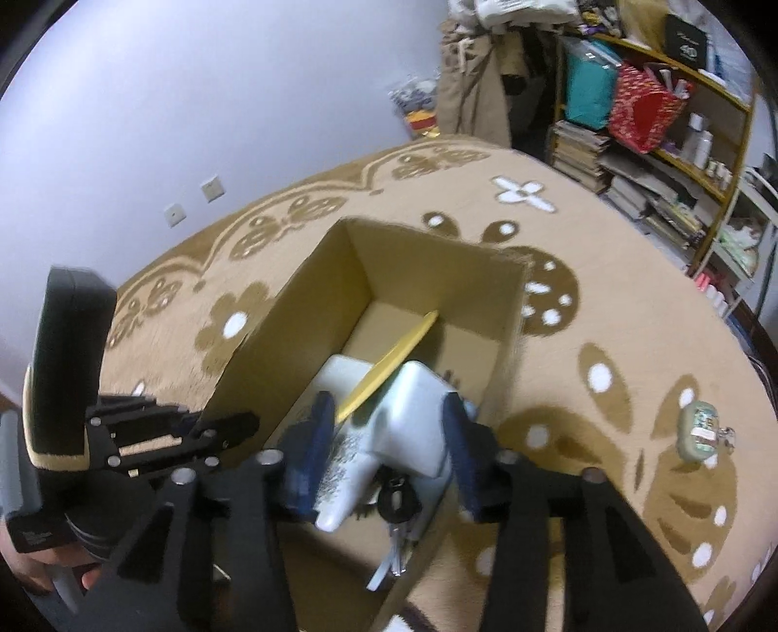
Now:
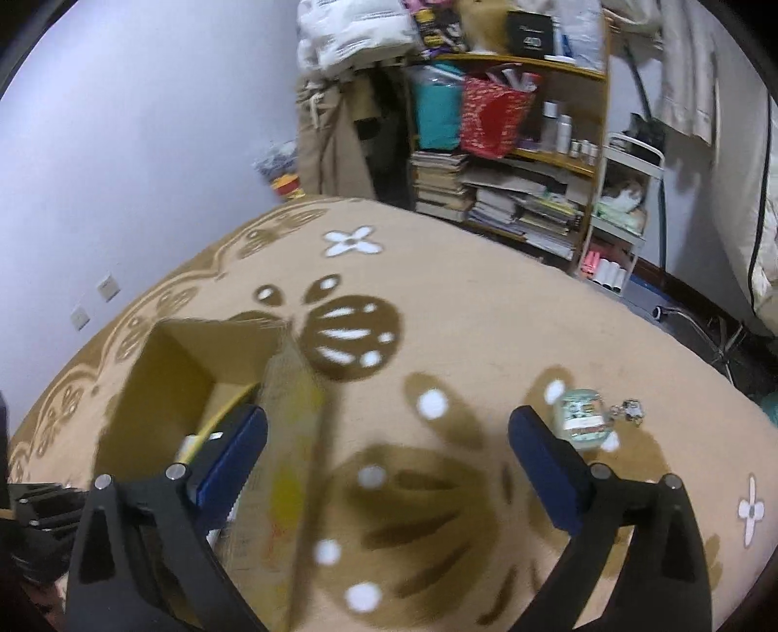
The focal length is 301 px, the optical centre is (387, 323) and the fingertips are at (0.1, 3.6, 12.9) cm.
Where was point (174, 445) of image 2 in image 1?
[316, 364]
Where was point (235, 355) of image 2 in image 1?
[413, 275]
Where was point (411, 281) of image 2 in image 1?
[585, 251]
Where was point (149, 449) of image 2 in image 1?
[288, 364]
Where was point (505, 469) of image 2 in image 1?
[640, 458]
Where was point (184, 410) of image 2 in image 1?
[336, 324]
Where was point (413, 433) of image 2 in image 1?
[579, 402]
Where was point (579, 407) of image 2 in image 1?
[705, 419]
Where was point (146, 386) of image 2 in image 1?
[313, 285]
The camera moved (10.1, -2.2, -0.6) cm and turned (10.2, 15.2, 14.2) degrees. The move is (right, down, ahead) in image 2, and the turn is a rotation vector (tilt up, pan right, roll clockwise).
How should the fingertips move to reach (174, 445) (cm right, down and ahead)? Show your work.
Same point in image 1: (316, 364)
Lens distortion: too large to triangulate
Depth ≈ 21.8 cm
Right of the camera ≈ -20.6 cm
Down from the camera ≈ 11.8 cm
From the fingertips = (right, down, depth) − fingertips = (-20.6, 11.8, 21.8) − (0.1, 3.6, 12.9) = (-20.7, 8.2, 8.9) cm
Between the fingers? no
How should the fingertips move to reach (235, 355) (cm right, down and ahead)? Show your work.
Same point in image 1: (413, 275)
Lens distortion: too large to triangulate
Depth ≈ 23.9 cm
Right of the camera ≈ -13.4 cm
Down from the camera ≈ 2.8 cm
From the fingertips = (right, down, depth) − fingertips = (-13.4, 2.8, 23.9) − (0.1, 3.6, 12.9) = (-13.5, -0.8, 11.0) cm
Between the fingers? no
